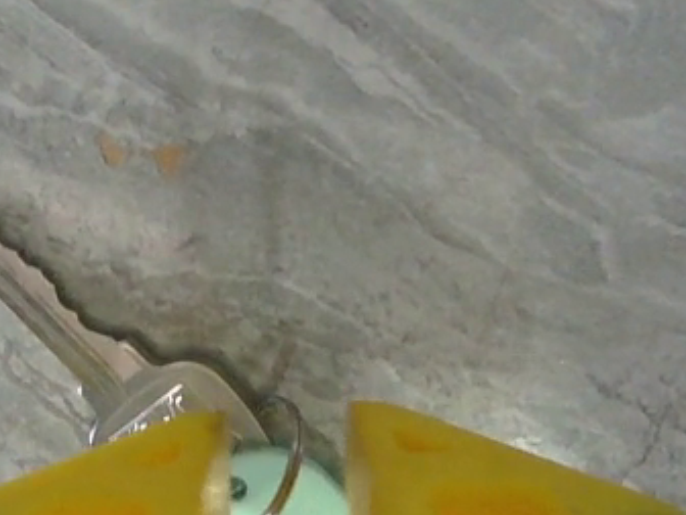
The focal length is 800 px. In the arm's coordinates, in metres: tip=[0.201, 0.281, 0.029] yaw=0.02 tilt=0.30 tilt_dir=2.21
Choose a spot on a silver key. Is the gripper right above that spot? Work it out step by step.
Silver key: at (135, 393)
Spot straight below the gripper: (307, 385)
Error right in the image ≈ -0.024 m
Error up in the image ≈ -0.004 m
Image right, in the arm's axes = (cos(yaw), sin(yaw)) = (cos(0.02), sin(0.02)) = (1.000, 0.020)
Image up, in the arm's axes = (-sin(yaw), cos(yaw)) = (-0.020, 1.000)
Move = error right × image right + error up × image up = -0.024 × (1.000, 0.020) + (-0.004) × (-0.020, 1.000) = (-0.024, -0.004) m
Goal = tip + move = (0.201, 0.281) + (-0.024, -0.004) = (0.177, 0.277) m
Distance to move = √((-0.024)² + (-0.004)²) = 0.024 m
Lined up (within 0.02 m)? 0.024 ≥ 0.02, so no
